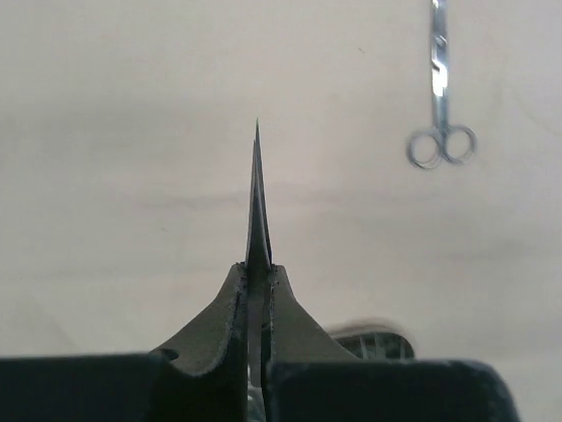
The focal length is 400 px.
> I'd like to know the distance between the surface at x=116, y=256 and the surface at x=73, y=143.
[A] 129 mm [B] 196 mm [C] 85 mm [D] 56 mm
[C]
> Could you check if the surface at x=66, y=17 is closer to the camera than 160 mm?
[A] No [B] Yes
[A]
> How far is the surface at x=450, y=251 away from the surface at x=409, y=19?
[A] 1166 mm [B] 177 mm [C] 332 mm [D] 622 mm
[B]
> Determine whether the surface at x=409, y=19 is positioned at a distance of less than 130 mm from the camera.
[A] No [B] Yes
[A]
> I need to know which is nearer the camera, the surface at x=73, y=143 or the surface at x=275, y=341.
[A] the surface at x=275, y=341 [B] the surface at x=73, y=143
[A]
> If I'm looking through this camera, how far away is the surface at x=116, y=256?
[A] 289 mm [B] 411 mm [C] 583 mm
[A]
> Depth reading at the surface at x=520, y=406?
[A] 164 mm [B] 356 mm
[B]
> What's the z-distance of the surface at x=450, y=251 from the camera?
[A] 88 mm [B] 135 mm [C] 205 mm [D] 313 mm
[D]
